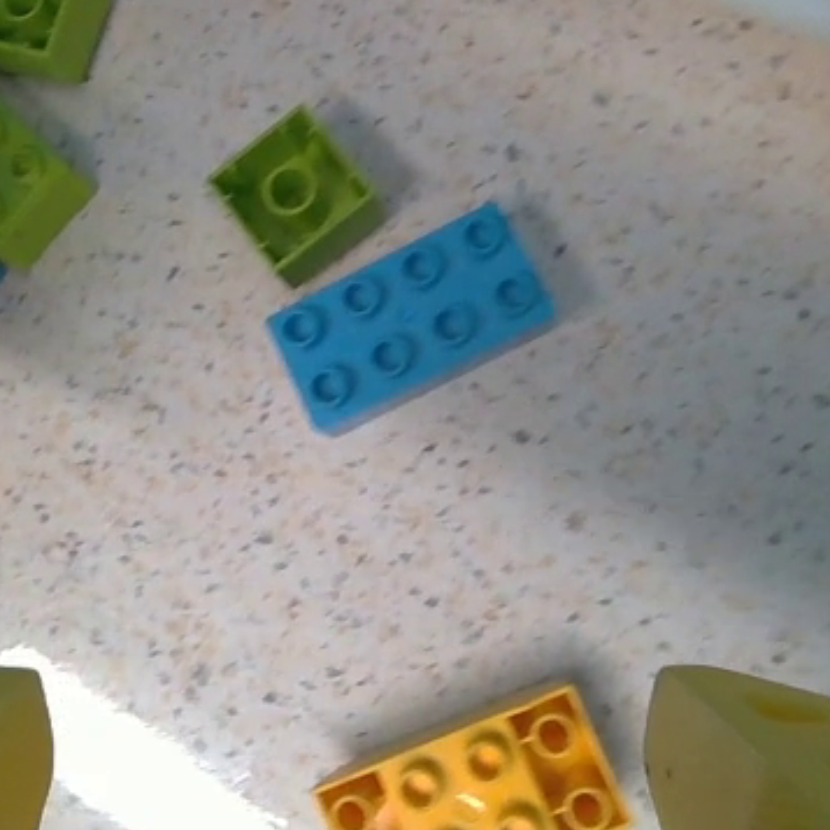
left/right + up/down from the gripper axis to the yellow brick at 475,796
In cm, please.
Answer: 2.9 right, 9.8 down
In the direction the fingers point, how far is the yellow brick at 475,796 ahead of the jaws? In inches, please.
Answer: 2.7
